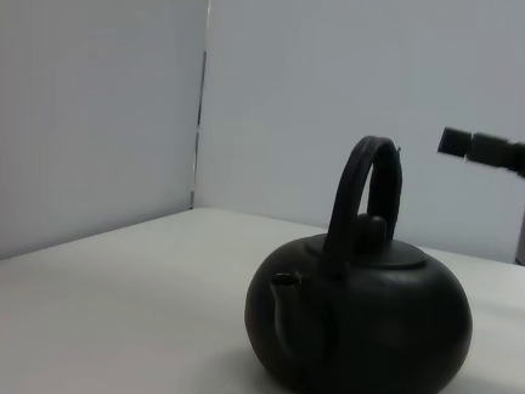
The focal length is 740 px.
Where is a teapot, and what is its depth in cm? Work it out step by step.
Pixel: (360, 321)
Opposite edges: (305, 238), (462, 362)
Apparent size = √((462 − 305)² + (362 − 238)²) = 200 px
Physical size ≈ 11.6 cm
Distance = focal length × physical size / apparent size = 740 × 11.6 / 200 = 42.9 cm
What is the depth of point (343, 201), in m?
0.418
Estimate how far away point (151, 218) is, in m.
0.923
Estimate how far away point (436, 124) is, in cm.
85.3
